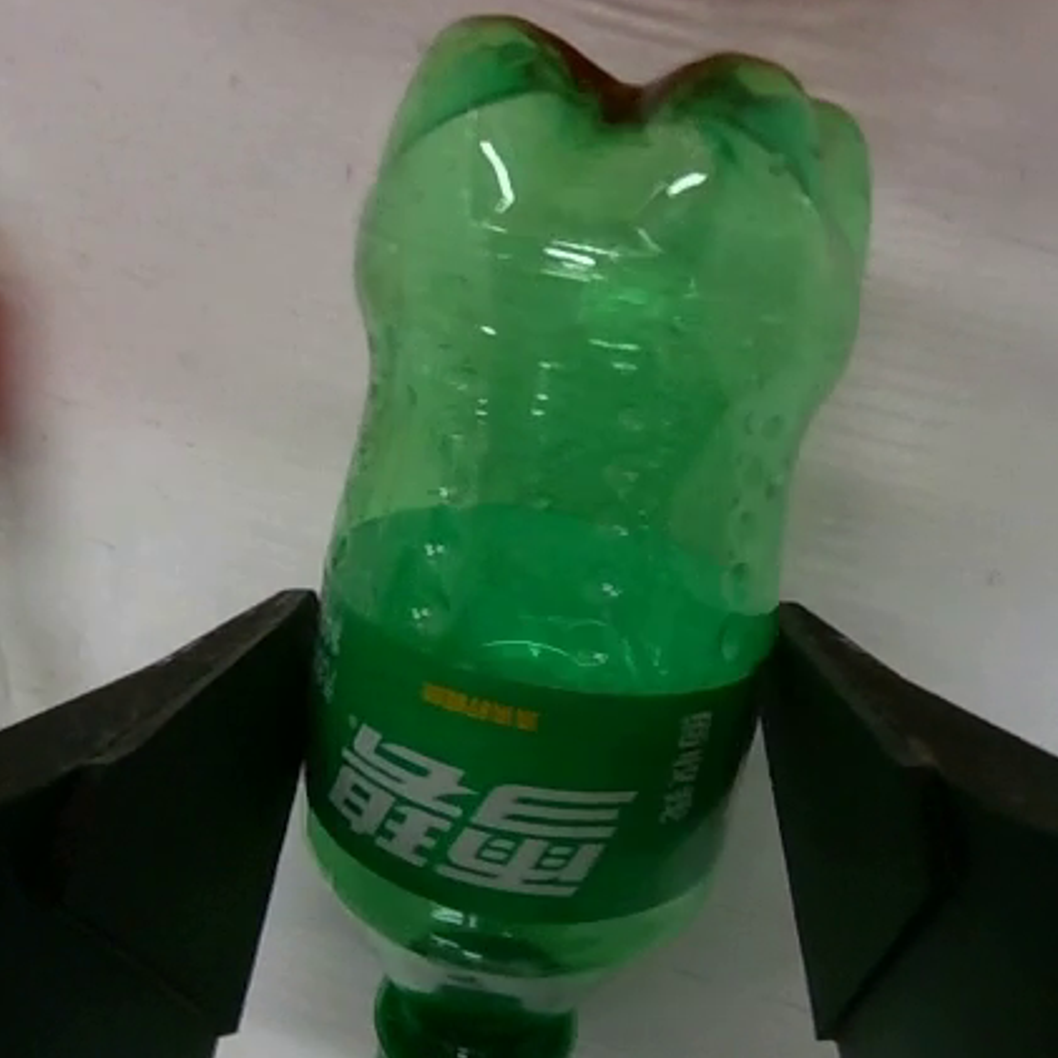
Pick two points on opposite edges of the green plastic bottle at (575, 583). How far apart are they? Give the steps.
Physical span ≈ 5.7 cm
Endpoints: (333, 544), (772, 615)
Span in pixels = √((772 − 333)² + (615 − 544)²) = 445 px
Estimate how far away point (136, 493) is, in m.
0.177
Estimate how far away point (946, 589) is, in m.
0.160
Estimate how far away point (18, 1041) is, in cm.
7.4
